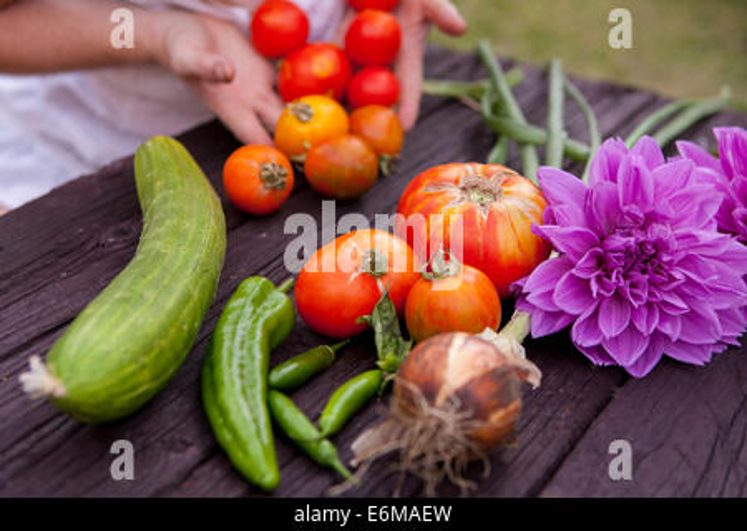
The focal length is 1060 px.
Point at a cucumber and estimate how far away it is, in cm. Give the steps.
Location: (141, 296)
Edges: (85, 418), (201, 173)
Span in pixels = √((201 - 85)² + (418 - 173)²) = 271 px
Real span ≈ 14.4 cm
Distance = focal length · real span / span in pixels = 1060 · 14.4 / 271 = 56.3 cm
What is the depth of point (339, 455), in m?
0.546
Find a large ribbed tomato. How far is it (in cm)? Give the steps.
Location: (475, 219)
Edges: (404, 193), (548, 246)
Span in pixels = √((548 - 404)² + (246 - 193)²) = 153 px
Real span ≈ 9.0 cm
Distance = focal length · real span / span in pixels = 1060 · 9.0 / 153 = 62.4 cm
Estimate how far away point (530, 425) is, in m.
0.569
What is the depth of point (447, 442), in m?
0.512
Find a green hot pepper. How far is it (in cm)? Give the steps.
Location: (246, 375)
Edges: (241, 472), (253, 277)
Span in pixels = √((253 - 241)² + (472 - 277)²) = 195 px
Real span ≈ 10.4 cm
Distance = focal length · real span / span in pixels = 1060 · 10.4 / 195 = 56.5 cm
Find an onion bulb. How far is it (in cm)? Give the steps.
Location: (450, 407)
Edges: (361, 472), (518, 345)
Span in pixels = √((518 - 361)² + (472 - 345)²) = 202 px
Real span ≈ 9.8 cm
Distance = focal length · real span / span in pixels = 1060 · 9.8 / 202 = 51.4 cm
